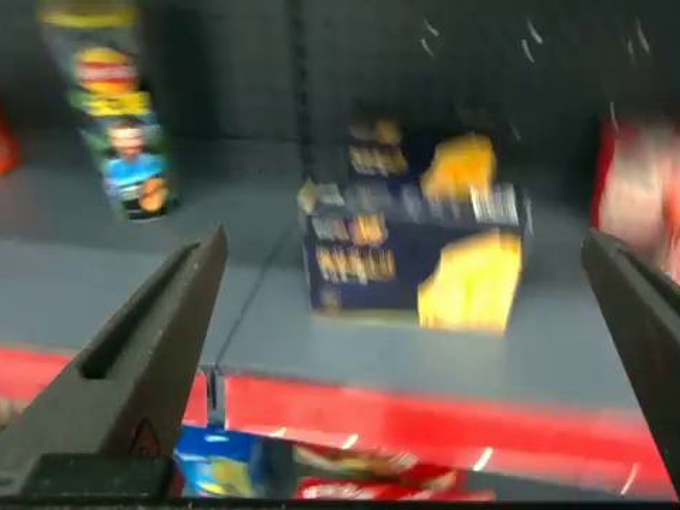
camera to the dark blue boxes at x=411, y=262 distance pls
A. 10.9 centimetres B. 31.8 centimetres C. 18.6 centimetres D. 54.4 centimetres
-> B.
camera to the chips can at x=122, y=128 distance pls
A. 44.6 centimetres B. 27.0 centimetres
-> A.
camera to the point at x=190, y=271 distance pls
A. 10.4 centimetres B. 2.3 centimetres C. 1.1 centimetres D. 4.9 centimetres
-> A.
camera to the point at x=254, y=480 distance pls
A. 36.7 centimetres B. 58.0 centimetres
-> B.
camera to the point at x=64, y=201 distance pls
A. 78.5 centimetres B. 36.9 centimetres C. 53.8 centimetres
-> C.
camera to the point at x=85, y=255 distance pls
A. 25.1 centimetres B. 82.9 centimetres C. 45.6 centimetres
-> C.
